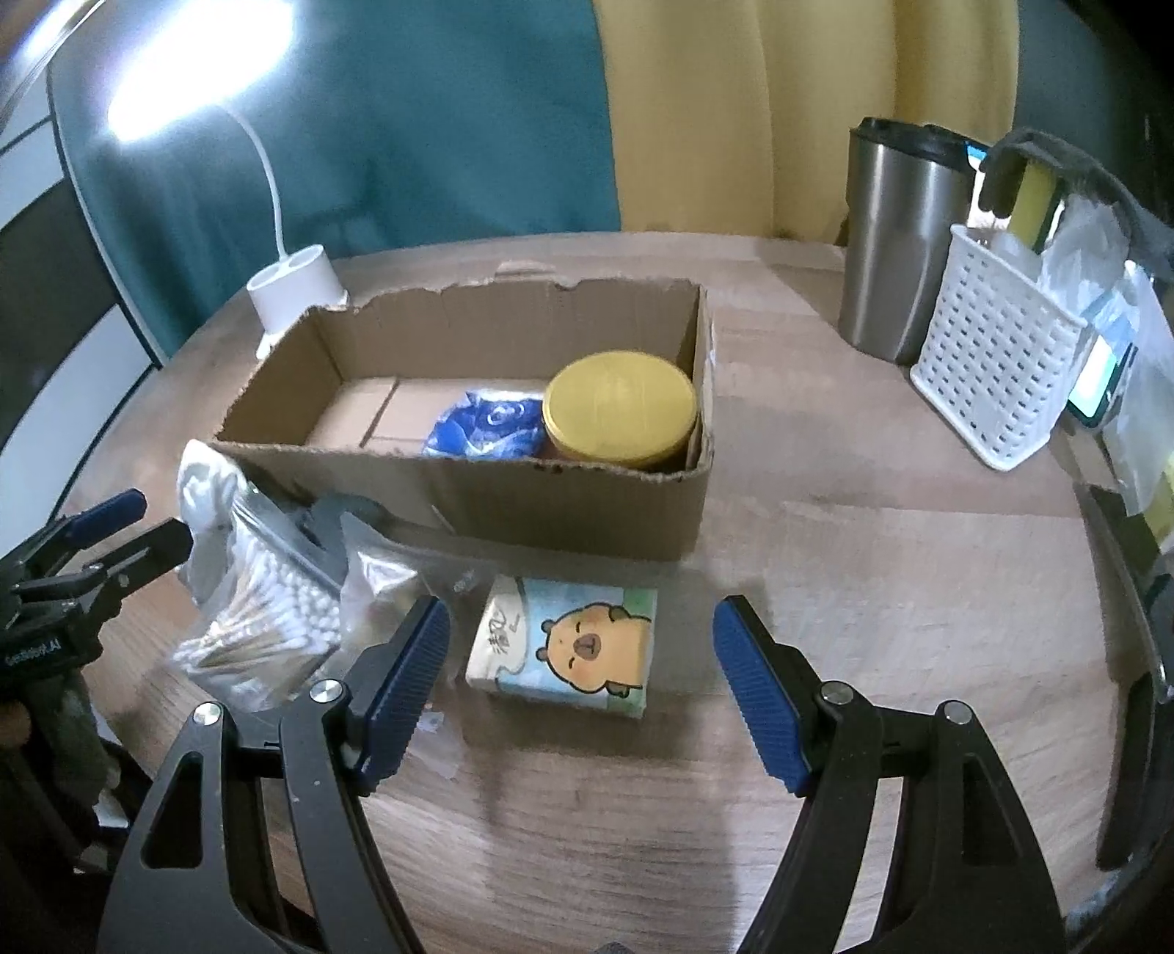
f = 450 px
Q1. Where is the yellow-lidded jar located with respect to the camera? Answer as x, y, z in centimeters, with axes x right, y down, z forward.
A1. (1.4, -2.5, 15.8)

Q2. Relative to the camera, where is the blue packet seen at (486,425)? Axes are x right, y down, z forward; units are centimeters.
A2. (-5.1, -2.7, 22.9)

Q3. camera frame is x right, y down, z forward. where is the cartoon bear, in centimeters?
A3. (0.4, 5.8, 14.7)

